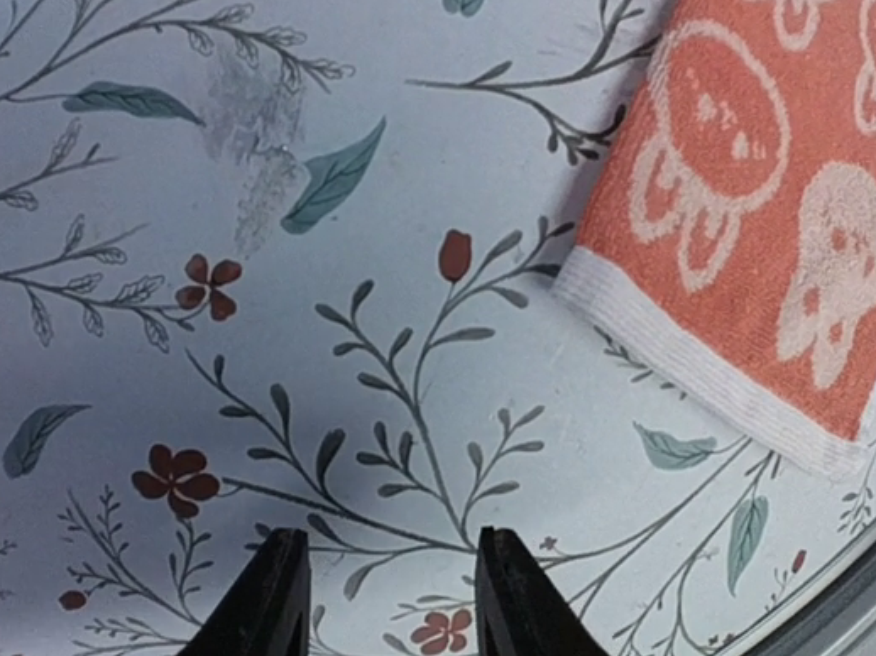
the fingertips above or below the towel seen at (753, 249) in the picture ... below
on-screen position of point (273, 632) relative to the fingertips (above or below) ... below
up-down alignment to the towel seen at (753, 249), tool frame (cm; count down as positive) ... -3.5
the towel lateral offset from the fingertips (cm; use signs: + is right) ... +9.2
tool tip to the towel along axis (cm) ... 5.5
